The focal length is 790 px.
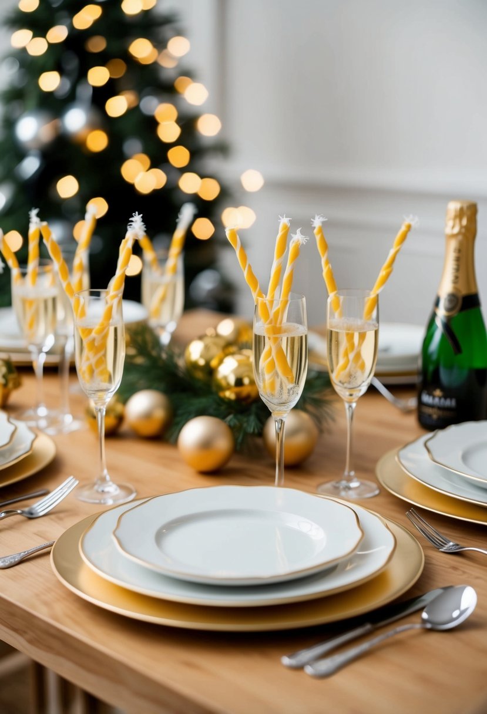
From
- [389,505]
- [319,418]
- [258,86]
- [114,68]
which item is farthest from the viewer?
[258,86]

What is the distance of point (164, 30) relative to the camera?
331cm

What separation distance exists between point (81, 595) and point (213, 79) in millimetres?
3540

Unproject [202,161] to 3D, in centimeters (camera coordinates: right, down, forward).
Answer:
(-18, -86, 347)

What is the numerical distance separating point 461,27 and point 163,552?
281 cm

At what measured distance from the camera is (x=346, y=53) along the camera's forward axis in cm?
341

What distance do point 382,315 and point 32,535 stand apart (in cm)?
270

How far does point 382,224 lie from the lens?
3377 millimetres

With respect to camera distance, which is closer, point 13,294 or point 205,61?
point 13,294

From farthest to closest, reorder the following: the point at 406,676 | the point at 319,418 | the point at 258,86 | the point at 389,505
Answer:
the point at 258,86 → the point at 319,418 → the point at 389,505 → the point at 406,676

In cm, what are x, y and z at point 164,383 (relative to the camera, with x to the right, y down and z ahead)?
(-13, 4, 129)

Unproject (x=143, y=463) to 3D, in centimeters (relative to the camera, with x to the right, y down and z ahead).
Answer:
(-14, 15, 113)

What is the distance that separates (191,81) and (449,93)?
40.7 inches

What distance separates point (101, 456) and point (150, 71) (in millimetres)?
2490

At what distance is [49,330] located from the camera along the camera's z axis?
1270mm

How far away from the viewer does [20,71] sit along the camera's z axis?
310 centimetres

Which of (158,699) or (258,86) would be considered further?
(258,86)

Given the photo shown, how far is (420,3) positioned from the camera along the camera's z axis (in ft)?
10.2

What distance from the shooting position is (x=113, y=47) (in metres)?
3.04

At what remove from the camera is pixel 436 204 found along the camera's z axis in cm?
318

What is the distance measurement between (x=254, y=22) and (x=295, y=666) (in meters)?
3.58

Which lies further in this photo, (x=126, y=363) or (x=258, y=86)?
(x=258, y=86)

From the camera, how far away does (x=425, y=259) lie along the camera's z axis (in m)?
3.28
